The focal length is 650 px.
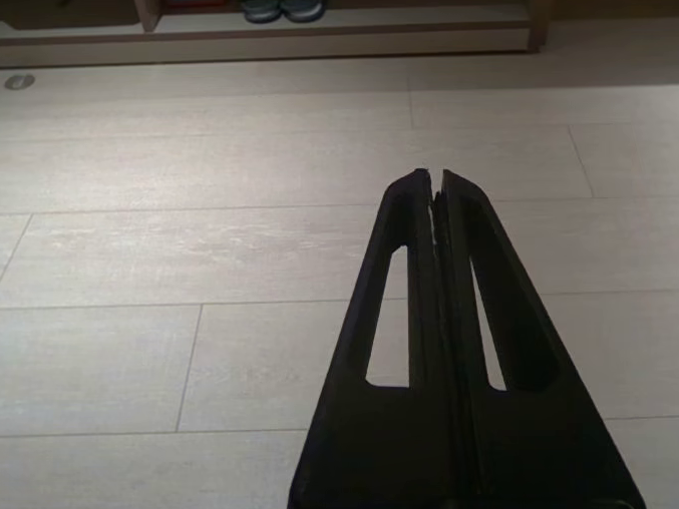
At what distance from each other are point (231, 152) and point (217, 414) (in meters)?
0.52

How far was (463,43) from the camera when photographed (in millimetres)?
1329

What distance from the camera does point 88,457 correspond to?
81.4 centimetres

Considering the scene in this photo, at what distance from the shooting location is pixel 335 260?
99.9 cm

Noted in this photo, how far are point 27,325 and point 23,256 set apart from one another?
141 millimetres

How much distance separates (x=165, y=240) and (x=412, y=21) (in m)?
0.68

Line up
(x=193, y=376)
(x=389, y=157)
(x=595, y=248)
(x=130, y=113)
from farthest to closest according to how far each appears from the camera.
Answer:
(x=130, y=113)
(x=389, y=157)
(x=595, y=248)
(x=193, y=376)

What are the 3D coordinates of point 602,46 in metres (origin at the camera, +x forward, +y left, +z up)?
(1.348, -0.566, 0.448)

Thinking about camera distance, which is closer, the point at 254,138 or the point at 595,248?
the point at 595,248

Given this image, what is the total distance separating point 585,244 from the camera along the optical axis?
38.84 inches

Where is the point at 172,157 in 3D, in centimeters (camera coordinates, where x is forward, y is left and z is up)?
(118.0, 29.8, 17.5)

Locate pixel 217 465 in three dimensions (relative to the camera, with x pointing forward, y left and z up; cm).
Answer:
(79.5, 14.3, -24.9)

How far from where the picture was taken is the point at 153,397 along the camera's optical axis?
0.86m

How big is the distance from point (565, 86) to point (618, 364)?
63.9cm

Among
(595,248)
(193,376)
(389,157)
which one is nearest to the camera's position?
(193,376)

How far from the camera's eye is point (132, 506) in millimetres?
771

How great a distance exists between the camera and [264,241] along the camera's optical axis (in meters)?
1.03

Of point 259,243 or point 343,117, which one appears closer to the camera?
point 259,243

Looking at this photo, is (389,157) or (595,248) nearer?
(595,248)

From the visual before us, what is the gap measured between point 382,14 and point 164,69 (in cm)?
47.3

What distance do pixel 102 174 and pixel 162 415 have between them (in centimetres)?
50.4

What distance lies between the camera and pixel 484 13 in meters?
1.32

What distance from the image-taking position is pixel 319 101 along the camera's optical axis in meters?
1.27
